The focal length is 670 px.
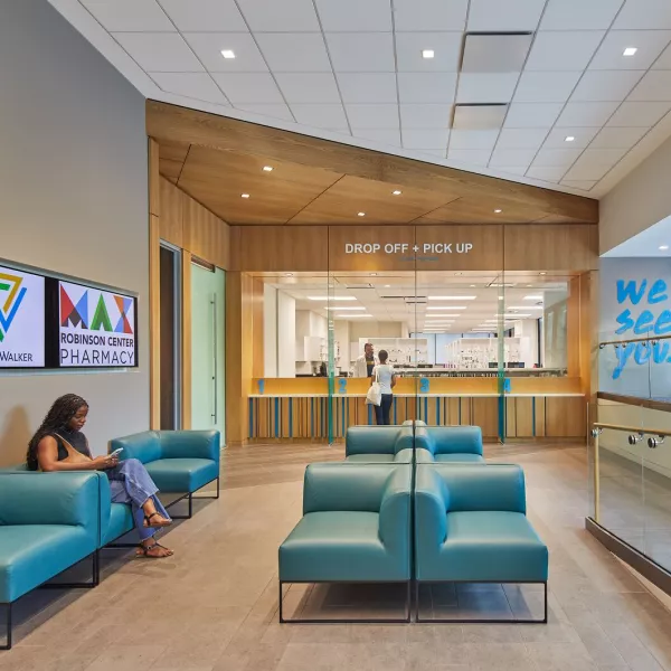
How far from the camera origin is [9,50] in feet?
15.6

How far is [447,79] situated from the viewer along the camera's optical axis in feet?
20.9

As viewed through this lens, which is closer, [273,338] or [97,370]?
[97,370]

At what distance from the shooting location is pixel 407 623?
375 centimetres

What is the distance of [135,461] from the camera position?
205 inches

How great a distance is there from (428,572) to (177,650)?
4.67ft

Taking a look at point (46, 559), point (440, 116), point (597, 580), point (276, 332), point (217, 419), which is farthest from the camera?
point (276, 332)

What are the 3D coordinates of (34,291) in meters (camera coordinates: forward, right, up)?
(5.02, -2.27, 0.33)

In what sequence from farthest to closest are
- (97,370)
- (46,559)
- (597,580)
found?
(97,370)
(597,580)
(46,559)

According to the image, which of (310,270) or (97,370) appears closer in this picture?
(97,370)

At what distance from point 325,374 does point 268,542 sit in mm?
7341

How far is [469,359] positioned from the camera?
1342 cm

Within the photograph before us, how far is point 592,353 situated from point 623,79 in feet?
20.0

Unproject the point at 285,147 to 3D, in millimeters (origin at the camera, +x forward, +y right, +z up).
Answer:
(7773, -579, 2193)

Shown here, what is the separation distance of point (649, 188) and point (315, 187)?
171 inches

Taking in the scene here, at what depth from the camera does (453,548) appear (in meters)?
3.82

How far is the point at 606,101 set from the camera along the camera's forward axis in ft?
22.2

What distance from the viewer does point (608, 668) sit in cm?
320

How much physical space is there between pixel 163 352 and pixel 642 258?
793 centimetres

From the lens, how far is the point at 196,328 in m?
10.1

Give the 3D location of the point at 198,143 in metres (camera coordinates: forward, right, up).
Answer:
(7.32, -1.50, 2.10)

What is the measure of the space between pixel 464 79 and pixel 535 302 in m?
7.03

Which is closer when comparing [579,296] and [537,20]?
[537,20]
